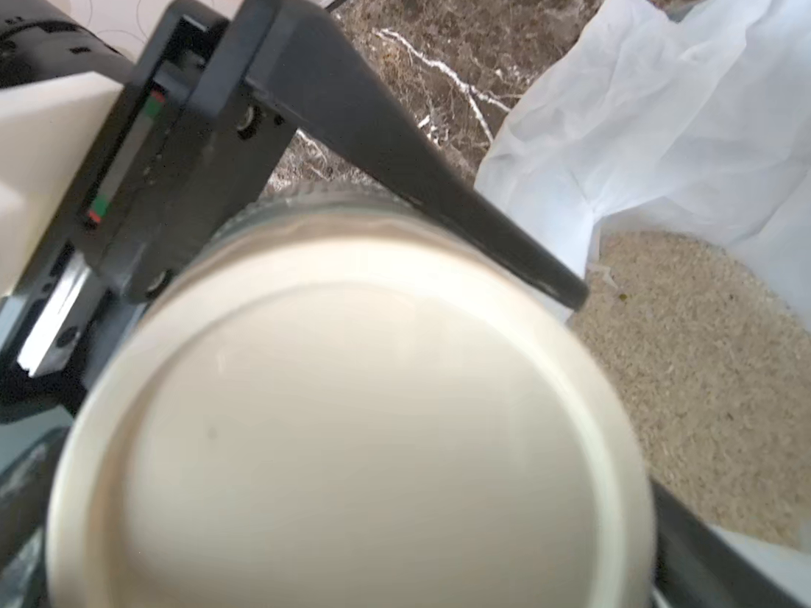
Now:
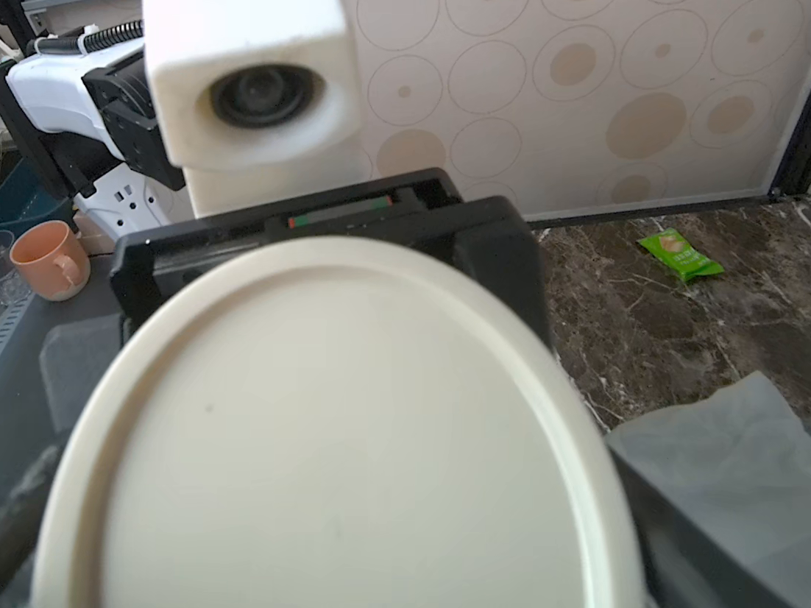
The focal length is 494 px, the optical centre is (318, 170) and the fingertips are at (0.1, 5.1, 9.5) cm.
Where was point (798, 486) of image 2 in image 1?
[675, 77]
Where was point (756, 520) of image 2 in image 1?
[648, 128]
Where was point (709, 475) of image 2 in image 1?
[597, 115]
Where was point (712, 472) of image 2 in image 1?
[600, 111]
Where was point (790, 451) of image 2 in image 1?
[661, 49]
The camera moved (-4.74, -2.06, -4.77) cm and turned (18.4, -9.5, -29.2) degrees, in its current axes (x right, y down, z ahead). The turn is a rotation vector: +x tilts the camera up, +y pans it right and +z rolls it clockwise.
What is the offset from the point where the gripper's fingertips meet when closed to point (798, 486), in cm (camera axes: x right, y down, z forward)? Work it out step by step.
Same point in image 1: (675, 77)
Lens distortion: small
With the camera's turn undone = (675, 77) rotated by (-18.4, 9.5, 29.2) degrees = (798, 480)
Parallax in y = 480 - 486 = -6 px, too small to triangulate
Depth by eye ≈ 21.9 cm
Right of the camera ≈ 21.3 cm
Down from the camera ≈ 13.1 cm
Offset = (right, down, depth) - fingertips = (21.3, 13.1, 21.9) - (0.1, 5.1, 9.5) = (21.2, 8.0, 12.4) cm
Would closing now pinch that exact spot? no
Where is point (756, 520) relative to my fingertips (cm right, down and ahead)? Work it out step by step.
Same point in image 1: (648, 128)
Lens distortion: small, but non-square pixels can throw off triangulation
Depth by eye ≈ 22.6 cm
Right of the camera ≈ 20.1 cm
Down from the camera ≈ 15.0 cm
Offset = (right, down, depth) - fingertips = (20.1, 15.0, 22.6) - (0.1, 5.1, 9.5) = (20.0, 9.9, 13.1) cm
Would closing now pinch that exact spot? no
